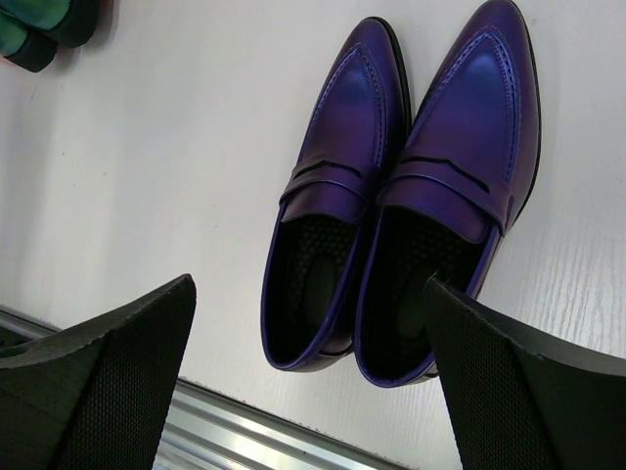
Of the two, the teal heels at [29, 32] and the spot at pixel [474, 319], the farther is the teal heels at [29, 32].
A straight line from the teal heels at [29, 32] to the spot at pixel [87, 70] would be 7.0 cm long.
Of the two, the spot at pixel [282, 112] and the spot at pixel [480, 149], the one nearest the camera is the spot at pixel [480, 149].
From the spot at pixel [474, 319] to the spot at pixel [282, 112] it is 34.0 cm.
